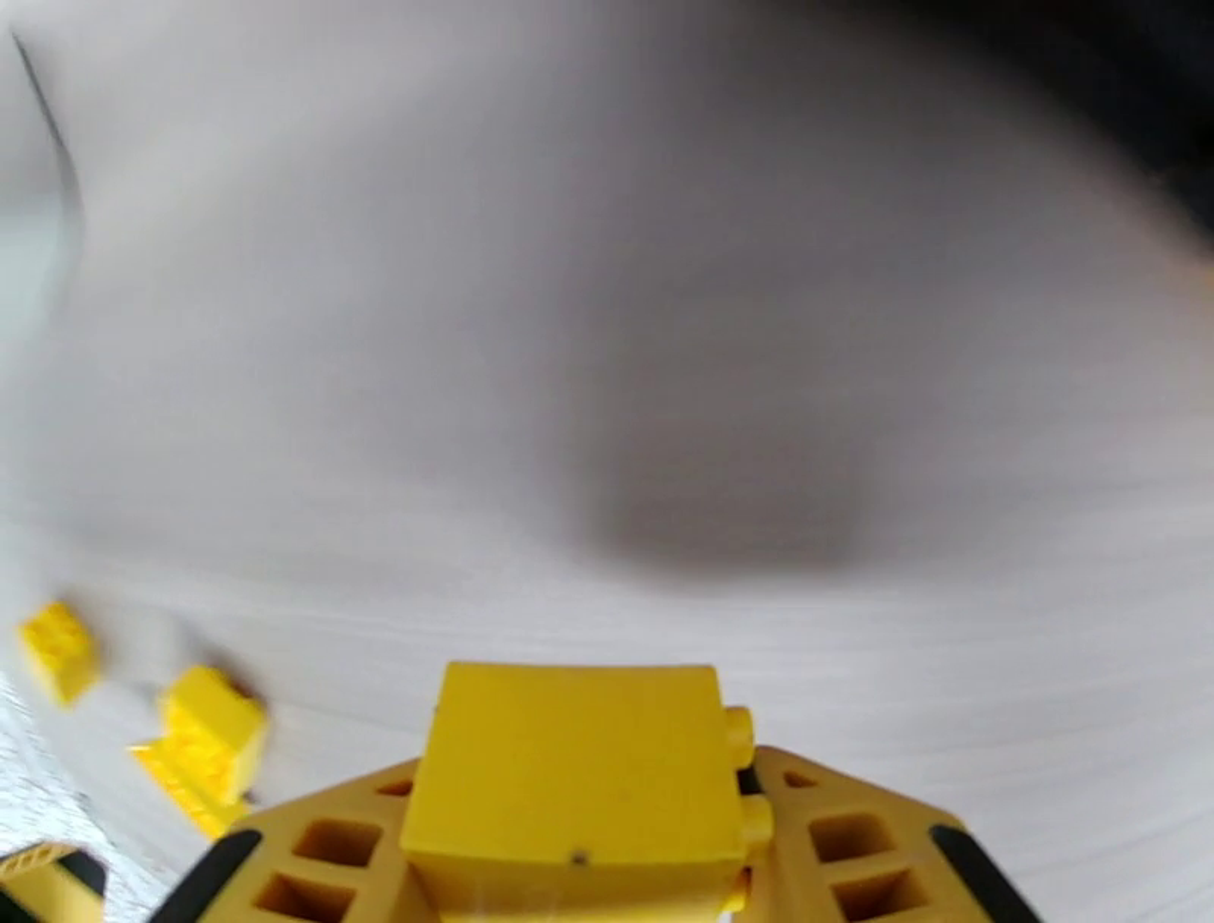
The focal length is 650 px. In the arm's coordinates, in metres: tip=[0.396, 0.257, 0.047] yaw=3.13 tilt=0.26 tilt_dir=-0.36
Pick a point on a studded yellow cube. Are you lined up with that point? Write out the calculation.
Studded yellow cube: at (575, 790)
Where the gripper would land: (659, 649)
Offset right in the picture ≈ 0.000 m
Offset up in the picture ≈ 0.022 m (measured parallel to the ground, though from here the point appears below the landing spot)
Picture right, in the arm's axes = (cos(yaw), sin(yaw)) = (cos(3.13), sin(3.13)) = (-1.000, 0.012)
Picture up, in the arm's axes = (-sin(yaw), cos(yaw)) = (-0.012, -1.000)
Move = offset right × picture right + offset up × picture up = 0.000 × (-1.000, 0.012) + 0.022 × (-0.012, -1.000) = (0.000, -0.022) m
New position = tip + move = (0.396, 0.257) + (0.000, -0.022) = (0.396, 0.235) m
Length of the move = √(0.000² + (-0.022)²) = 0.022 m
Lined up (within 0.02 m)? 0.022 ≥ 0.02, so no
